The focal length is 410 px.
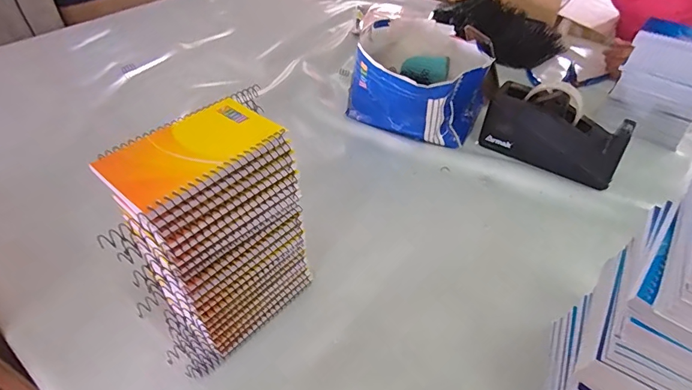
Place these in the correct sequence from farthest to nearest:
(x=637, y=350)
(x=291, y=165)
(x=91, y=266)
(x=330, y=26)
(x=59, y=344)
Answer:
1. (x=330, y=26)
2. (x=91, y=266)
3. (x=59, y=344)
4. (x=291, y=165)
5. (x=637, y=350)

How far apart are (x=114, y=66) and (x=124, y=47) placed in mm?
171

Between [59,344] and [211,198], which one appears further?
[59,344]

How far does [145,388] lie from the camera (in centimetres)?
38.5

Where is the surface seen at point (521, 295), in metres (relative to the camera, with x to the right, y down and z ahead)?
(0.204, 0.117, 0.476)

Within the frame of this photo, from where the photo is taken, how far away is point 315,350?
17.06 inches

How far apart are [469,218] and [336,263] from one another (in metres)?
0.192

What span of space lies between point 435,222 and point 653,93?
0.426 metres

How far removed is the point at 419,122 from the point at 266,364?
40.4cm

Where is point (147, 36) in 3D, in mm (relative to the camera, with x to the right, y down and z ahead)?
(-478, -381, 989)

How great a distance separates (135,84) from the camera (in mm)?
801

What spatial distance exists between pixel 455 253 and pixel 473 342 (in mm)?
111

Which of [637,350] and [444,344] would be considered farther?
[444,344]

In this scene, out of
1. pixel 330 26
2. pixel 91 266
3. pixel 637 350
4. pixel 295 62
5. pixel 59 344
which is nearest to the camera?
pixel 637 350

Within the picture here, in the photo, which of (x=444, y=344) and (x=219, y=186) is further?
(x=444, y=344)

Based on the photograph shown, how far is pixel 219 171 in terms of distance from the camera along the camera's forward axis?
0.310 meters

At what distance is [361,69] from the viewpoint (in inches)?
25.53

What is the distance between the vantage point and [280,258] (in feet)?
1.378

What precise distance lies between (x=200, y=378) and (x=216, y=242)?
156 mm

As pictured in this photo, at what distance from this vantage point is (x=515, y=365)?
0.426 m

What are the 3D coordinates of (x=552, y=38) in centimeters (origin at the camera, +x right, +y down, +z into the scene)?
(45.4, -34.5, 90.1)

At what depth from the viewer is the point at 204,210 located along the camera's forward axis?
31.5cm

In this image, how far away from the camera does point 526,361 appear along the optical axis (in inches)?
16.79
